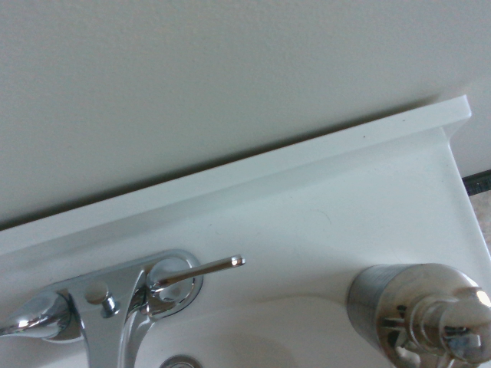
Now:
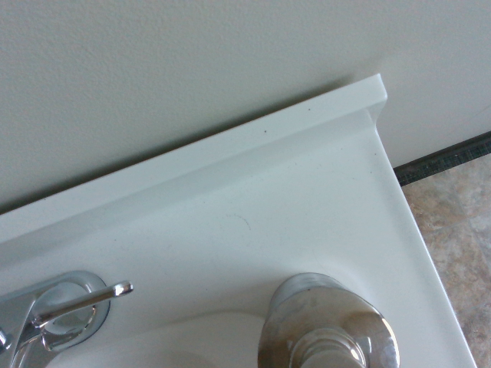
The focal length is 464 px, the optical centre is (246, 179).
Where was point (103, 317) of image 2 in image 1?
[197, 291]
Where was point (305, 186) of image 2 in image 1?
[382, 189]
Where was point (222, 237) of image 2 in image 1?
[306, 229]
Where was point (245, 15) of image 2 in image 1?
[388, 37]
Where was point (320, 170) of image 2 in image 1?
[396, 176]
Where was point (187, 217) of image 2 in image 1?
[275, 209]
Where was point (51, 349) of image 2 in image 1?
[153, 316]
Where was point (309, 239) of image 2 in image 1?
[384, 236]
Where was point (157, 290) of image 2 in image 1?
[246, 272]
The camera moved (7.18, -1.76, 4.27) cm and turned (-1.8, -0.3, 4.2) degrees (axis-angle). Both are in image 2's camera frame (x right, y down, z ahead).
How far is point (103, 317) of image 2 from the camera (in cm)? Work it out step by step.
Same point in image 1: (197, 291)
Lens distortion: small
Corrected for the turn = (197, 291) rotated by (1.8, 0.3, -4.2) degrees = (208, 279)
Parallax in x = 208 − 103 = 105 px
Pixels from centre = 208 − 246 = -38 px
Depth = (focal length × move right − pixels from centre × move ahead) / parallax = (464 × 7.18 − (-38) × 4.27) / 105 = (3331.52 − (-162.26)) / 105 = 3493.78 / 105 = 33.3 cm
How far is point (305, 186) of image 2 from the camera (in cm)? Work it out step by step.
Same point in image 1: (382, 189)
Lens distortion: small
Corrected for the turn = (382, 189) rotated by (1.8, 0.3, -4.2) degrees = (384, 164)
Parallax in x = 384 − 305 = 79 px
Pixels from centre = 384 − 246 = 138 px
Depth = (focal length × move right − pixels from centre × move ahead) / parallax = (464 × 7.18 − 138 × 4.27) / 79 = (3331.52 − 589.26) / 79 = 2742.26 / 79 = 34.7 cm
